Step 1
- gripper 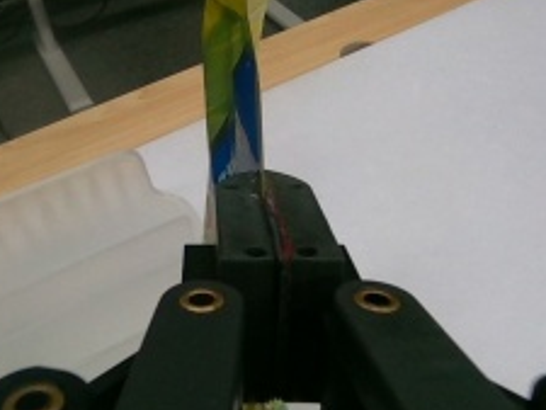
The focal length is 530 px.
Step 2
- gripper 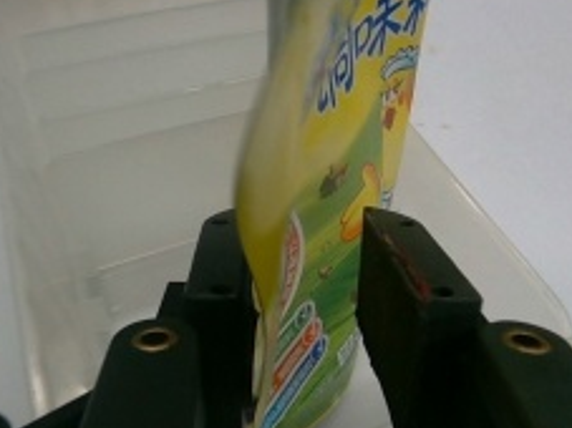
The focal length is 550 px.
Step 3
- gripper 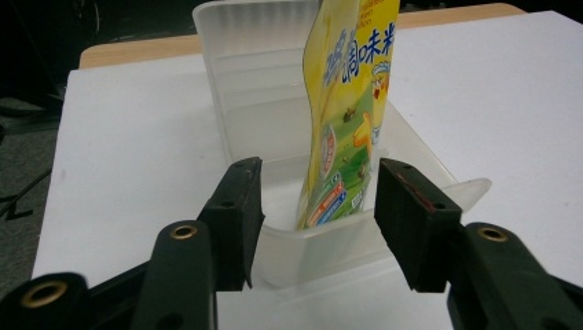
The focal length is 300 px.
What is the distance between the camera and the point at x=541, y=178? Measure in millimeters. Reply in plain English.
I'd say 274 mm.
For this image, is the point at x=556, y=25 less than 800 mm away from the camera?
Yes
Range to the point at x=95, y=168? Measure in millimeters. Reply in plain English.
The camera is 247 mm from the point at x=95, y=168.
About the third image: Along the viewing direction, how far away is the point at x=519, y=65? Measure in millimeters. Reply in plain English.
Somewhere near 411 mm.
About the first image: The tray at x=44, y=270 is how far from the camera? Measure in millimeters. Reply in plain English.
296 mm from the camera.
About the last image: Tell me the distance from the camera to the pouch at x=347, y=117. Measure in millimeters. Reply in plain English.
168 mm.
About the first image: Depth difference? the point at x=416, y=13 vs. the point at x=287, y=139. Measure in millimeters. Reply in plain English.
Something like 160 mm.
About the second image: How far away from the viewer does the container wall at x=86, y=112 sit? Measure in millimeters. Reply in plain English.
Looks like 224 mm.
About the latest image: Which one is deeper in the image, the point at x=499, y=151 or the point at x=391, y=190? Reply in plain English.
The point at x=499, y=151 is deeper.
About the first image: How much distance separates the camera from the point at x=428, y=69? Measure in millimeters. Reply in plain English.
About 496 mm from the camera.
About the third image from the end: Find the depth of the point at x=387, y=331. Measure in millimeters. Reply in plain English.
Depth: 69 mm.
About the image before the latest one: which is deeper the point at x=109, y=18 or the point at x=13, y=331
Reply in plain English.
The point at x=109, y=18, I'd say.
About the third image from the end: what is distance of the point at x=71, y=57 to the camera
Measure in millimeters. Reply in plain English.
I'd say 1584 mm.
